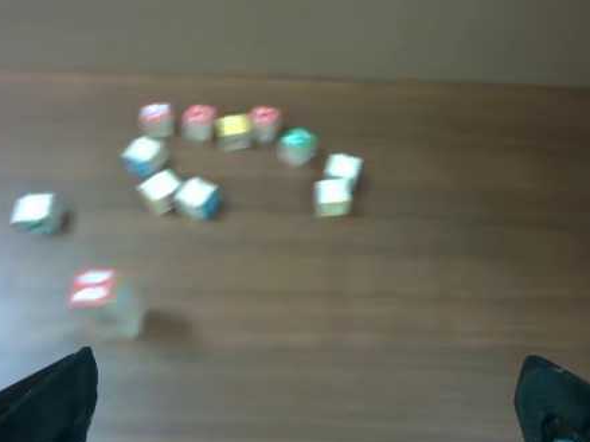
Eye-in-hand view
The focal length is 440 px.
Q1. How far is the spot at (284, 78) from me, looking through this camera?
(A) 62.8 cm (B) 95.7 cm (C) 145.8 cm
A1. A

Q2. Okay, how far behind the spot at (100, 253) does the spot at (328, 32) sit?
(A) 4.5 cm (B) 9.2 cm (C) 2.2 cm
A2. B

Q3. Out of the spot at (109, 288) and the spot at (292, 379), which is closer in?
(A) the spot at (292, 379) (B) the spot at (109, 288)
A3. B

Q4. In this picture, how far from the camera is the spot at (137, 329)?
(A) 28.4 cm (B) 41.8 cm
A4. B

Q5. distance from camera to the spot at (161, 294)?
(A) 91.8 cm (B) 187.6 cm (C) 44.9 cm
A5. C

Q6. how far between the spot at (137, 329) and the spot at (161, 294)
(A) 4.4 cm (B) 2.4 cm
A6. A

